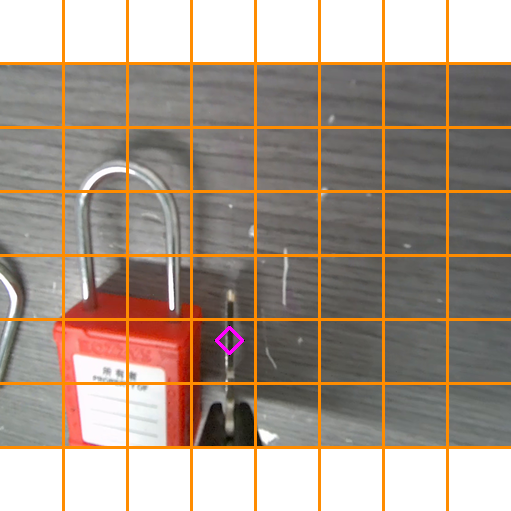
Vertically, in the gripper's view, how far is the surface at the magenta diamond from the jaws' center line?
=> It's 1.9 cm up.
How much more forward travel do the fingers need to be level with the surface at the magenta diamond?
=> About 1.1 cm along the axis.
